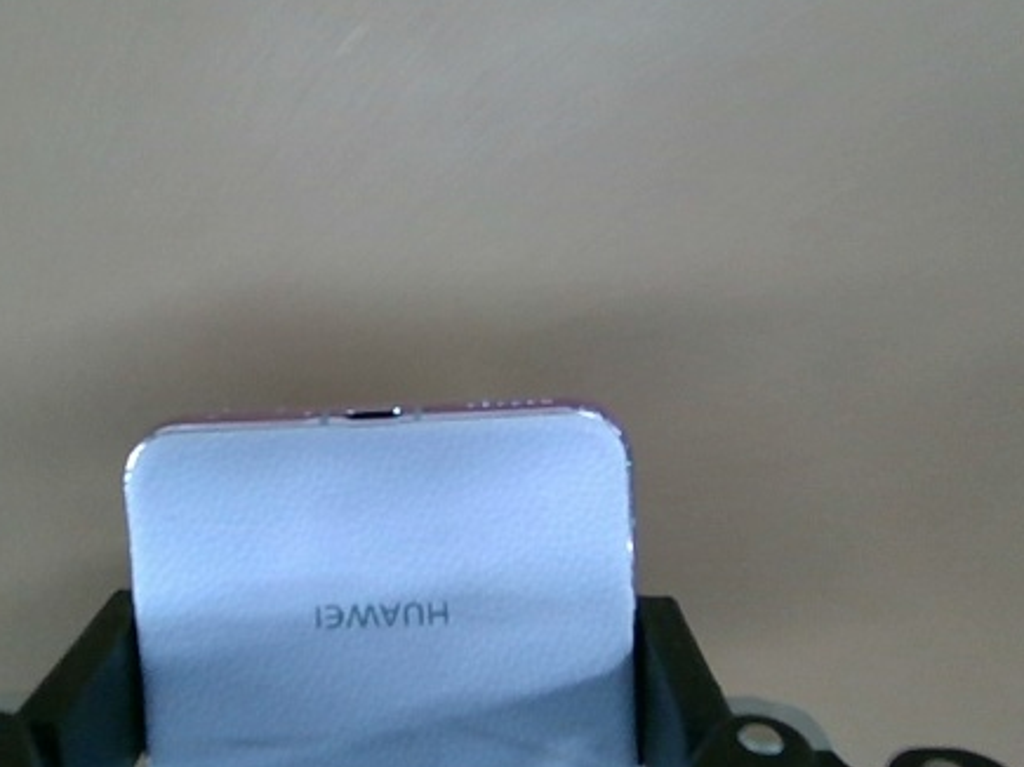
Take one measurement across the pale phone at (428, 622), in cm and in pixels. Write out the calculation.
True span ≈ 7.2 cm
Opposite edges: (139, 632), (633, 616)
Span in pixels = √((633 − 139)² + (632 − 616)²) = 494 px
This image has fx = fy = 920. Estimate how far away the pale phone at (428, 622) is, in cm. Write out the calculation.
Distance = focal length × true span ÷ span in pixels = 920 × 7.2 ÷ 494 = 13.4 cm
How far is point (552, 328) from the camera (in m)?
0.224
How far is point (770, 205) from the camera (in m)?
0.225
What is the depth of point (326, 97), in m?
0.215
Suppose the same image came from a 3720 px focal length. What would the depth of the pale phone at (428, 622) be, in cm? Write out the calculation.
Distance = focal length × true span ÷ span in pixels = 3720 × 7.2 ÷ 494 = 54.2 cm
